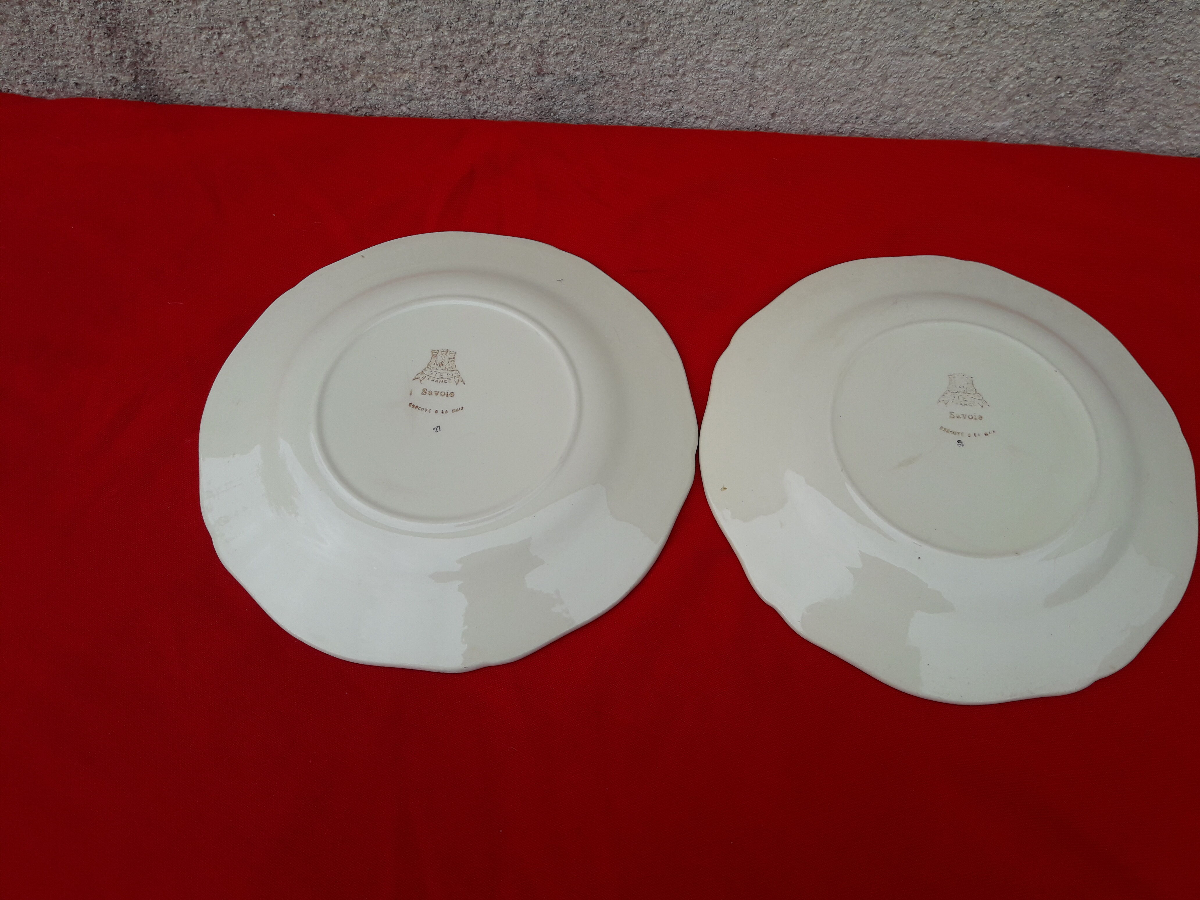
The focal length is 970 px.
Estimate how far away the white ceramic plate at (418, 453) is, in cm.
48.1
